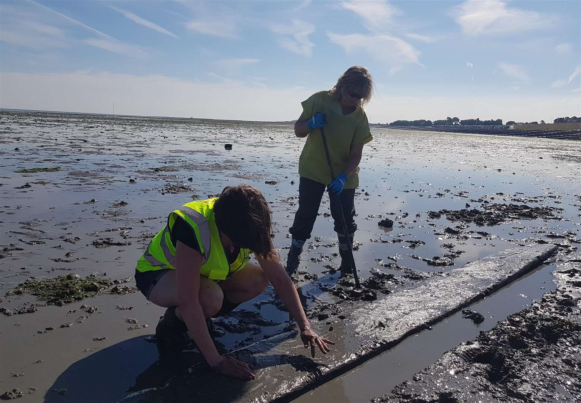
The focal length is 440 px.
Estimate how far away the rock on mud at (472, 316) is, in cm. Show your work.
Edges: (462, 310), (483, 321)
Real size ≈ 18.8 cm
Size in the image = √((483 − 462)² + (321 − 310)²) = 24 px
Depth = focal length × real size / size in the image = 440 × 18.8 / 24 = 344.7 cm
